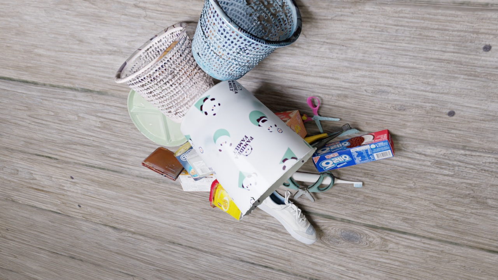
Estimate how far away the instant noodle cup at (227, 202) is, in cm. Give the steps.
Endpoints: (211, 184), (239, 219)
True size ≈ 14.3 cm
Size in the image = sqrt((239 - 211)^2 + (219 - 184)^2) = 45 px
Focal length ≈ 360 px
Depth = focal length * true size / size in the image = 360 * 14.3 / 45 = 114.4 cm
